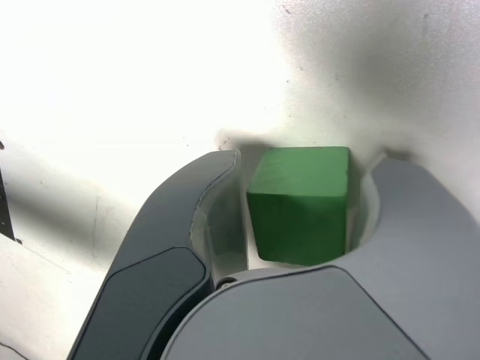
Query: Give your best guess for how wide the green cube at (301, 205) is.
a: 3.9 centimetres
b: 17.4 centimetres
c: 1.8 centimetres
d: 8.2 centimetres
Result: a
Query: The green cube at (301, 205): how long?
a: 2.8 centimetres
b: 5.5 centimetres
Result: b
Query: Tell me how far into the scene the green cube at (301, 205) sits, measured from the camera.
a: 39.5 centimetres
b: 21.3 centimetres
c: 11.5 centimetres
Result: c
